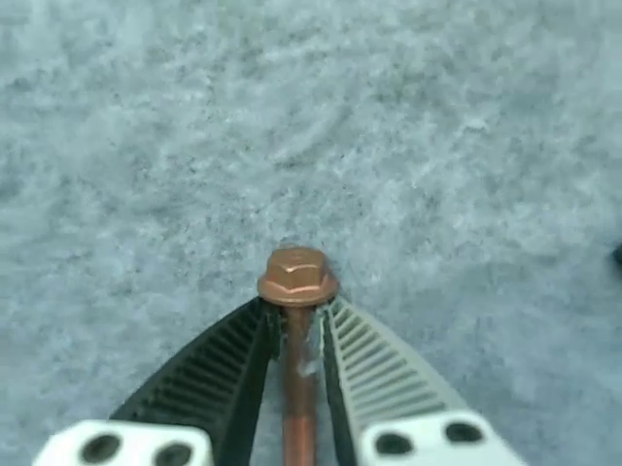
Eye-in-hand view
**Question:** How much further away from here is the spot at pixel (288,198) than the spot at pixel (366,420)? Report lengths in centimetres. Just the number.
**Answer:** 3.5

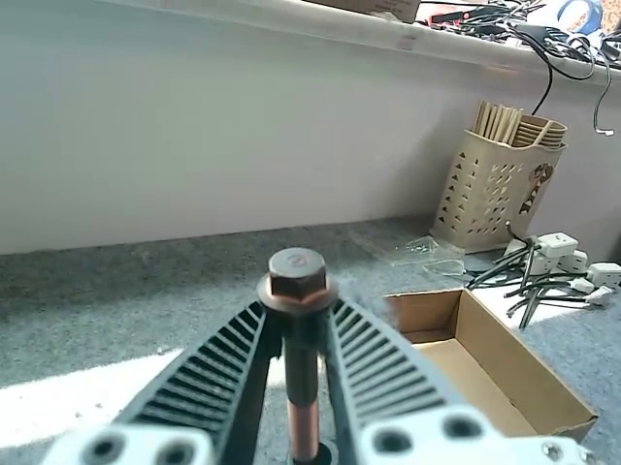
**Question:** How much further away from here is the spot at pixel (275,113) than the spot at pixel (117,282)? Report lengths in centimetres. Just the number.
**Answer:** 7.0

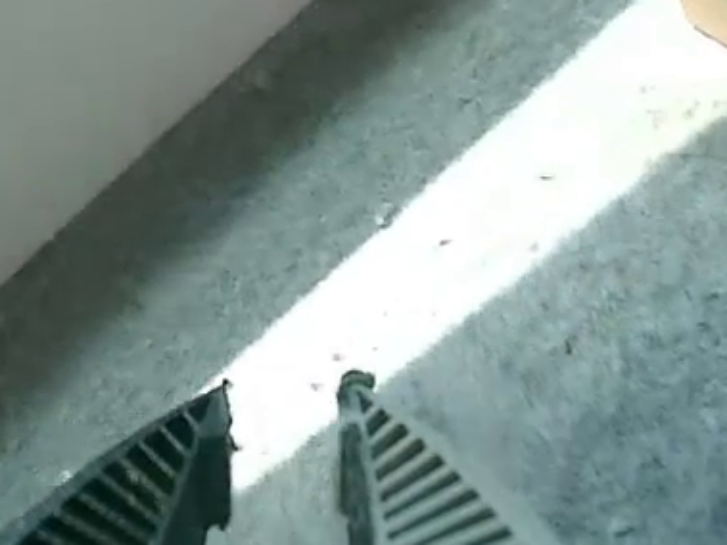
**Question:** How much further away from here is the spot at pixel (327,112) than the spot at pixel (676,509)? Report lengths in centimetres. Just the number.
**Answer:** 17.5

